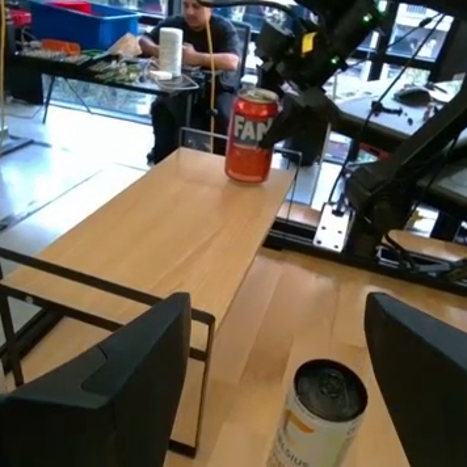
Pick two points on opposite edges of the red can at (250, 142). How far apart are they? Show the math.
Actual size ≈ 12.7 cm
Opposite edges: (245, 181), (257, 88)
Size in the image = √((257 - 245)² + (181 - 88)²) = 94 px
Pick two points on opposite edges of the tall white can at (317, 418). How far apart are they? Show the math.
Actual size ≈ 5.3 cm
Opposite edges: (283, 408), (357, 431)
Size in the image = √((357 - 283)² + (431 - 408)²) = 77 px
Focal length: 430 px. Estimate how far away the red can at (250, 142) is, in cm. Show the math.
Depth = focal length × actual size / size in the image = 430 × 12.7 / 94 = 58.1 cm
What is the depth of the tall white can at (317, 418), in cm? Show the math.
Depth = focal length × actual size / size in the image = 430 × 5.3 / 77 = 29.6 cm
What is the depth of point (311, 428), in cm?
29.3
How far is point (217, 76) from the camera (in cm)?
248.9
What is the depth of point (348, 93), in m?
1.18
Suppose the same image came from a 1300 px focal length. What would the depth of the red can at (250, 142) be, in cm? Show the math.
Depth = focal length × actual size / size in the image = 1300 × 12.7 / 94 = 175.6 cm
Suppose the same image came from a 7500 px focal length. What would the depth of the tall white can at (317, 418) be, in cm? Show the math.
Depth = focal length × actual size / size in the image = 7500 × 5.3 / 77 = 516.2 cm
